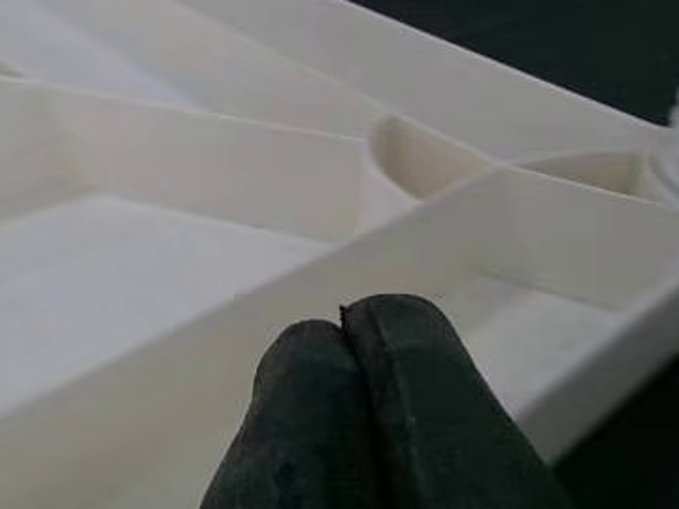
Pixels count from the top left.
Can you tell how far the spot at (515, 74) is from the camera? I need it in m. 0.230m
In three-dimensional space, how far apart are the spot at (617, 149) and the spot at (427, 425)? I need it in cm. 15.8cm
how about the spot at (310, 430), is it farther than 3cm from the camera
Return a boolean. true
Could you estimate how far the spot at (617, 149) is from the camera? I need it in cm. 20.6cm
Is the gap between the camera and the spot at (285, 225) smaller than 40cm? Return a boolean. true
